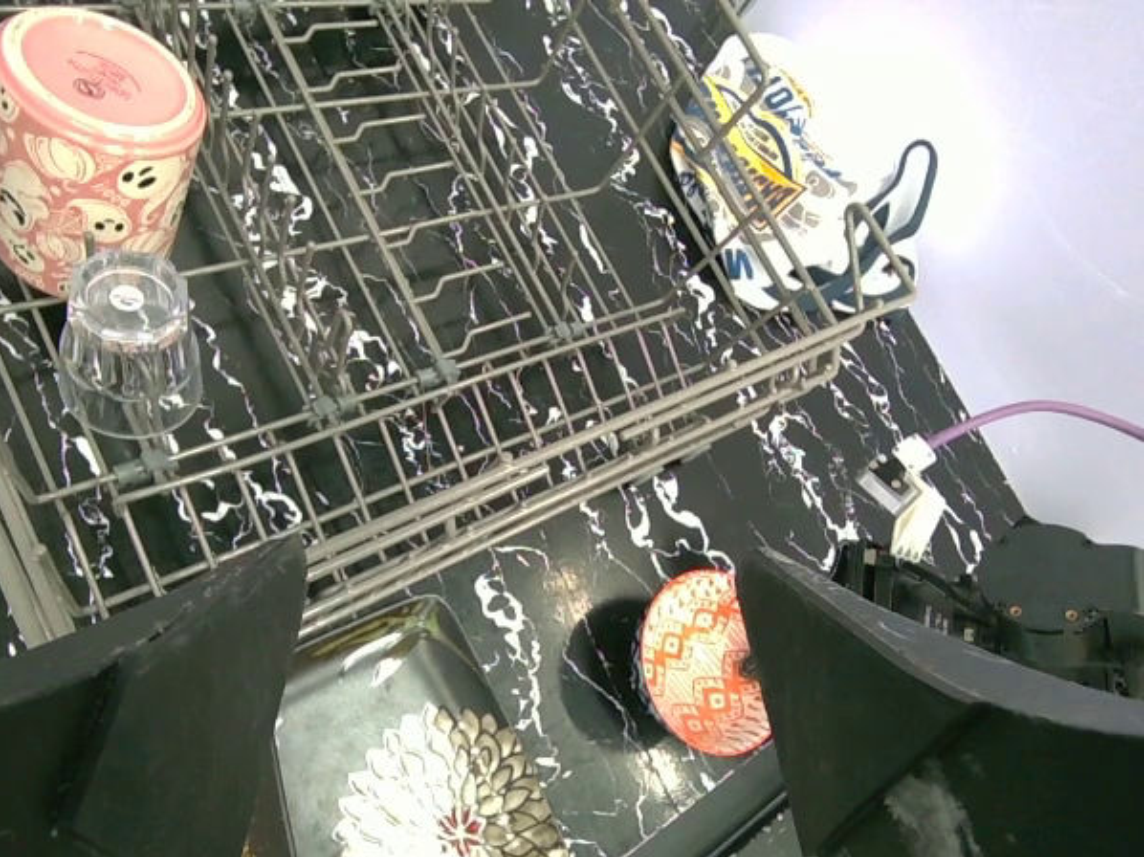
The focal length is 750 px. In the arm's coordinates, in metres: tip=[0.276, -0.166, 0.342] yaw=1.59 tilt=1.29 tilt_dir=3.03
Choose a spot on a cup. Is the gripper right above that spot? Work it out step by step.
Cup: pixel (96, 113)
Going straight down, the gripper lands at: (305, 697)
Error right in the image: about -0.138 m
Error up in the image: about 0.226 m
Image right, in the arm's axes = (cos(yaw), sin(yaw)) = (cos(1.59), sin(1.59)) = (-0.019, 1.000)
Image up, in the arm's axes = (-sin(yaw), cos(yaw)) = (-1.000, -0.019)
Move = error right * image right + error up * image up = -0.138 * (-0.019, 1.000) + 0.226 * (-1.000, -0.019) = (-0.223, -0.142) m
Goal = tip + move = (0.276, -0.166) + (-0.223, -0.142) = (0.053, -0.308) m
Distance to move = sqrt((-0.223)^2 + (-0.142)^2) = 0.264 m
Lined up (within 0.02 m)? 0.264 >= 0.02, so no
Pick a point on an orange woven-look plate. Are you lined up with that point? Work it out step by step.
Orange woven-look plate: pixel (695, 641)
Going straight down, the gripper lands at: (305, 697)
Error right in the image: about 0.228 m
Error up in the image: about 0.040 m
Image right, in the arm's axes = (cos(yaw), sin(yaw)) = (cos(1.59), sin(1.59)) = (-0.019, 1.000)
Image up, in the arm's axes = (-sin(yaw), cos(yaw)) = (-1.000, -0.019)
Move = error right * image right + error up * image up = 0.228 * (-0.019, 1.000) + 0.040 * (-1.000, -0.019) = (-0.044, 0.227) m
Goal = tip + move = (0.276, -0.166) + (-0.044, 0.227) = (0.232, 0.061) m
Distance to move = sqrt((-0.044)^2 + 0.227^2) = 0.231 m
Lined up (within 0.02 m)? 0.231 >= 0.02, so no
